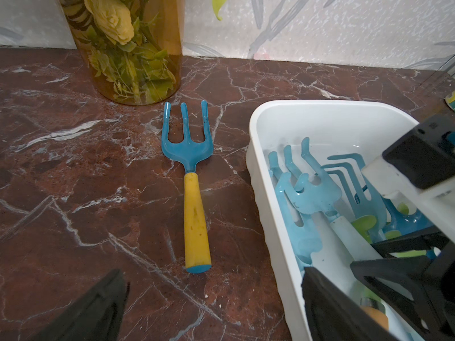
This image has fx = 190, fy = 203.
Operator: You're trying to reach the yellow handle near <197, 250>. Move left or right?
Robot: left
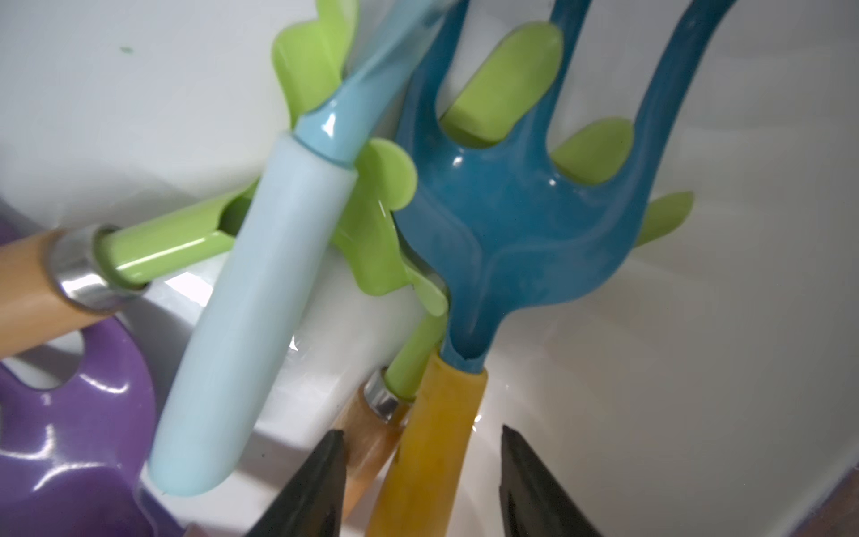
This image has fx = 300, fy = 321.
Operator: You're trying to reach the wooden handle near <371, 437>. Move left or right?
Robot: left
